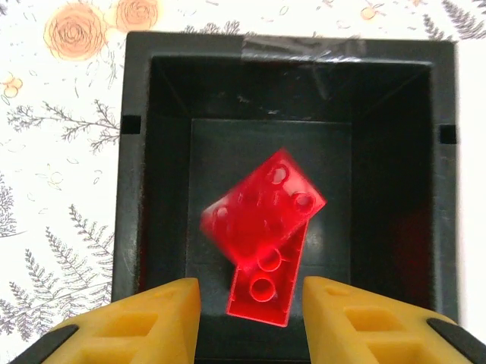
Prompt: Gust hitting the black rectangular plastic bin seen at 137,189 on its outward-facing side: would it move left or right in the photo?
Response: Right.

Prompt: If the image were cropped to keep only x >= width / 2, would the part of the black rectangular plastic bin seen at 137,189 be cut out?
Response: Yes.

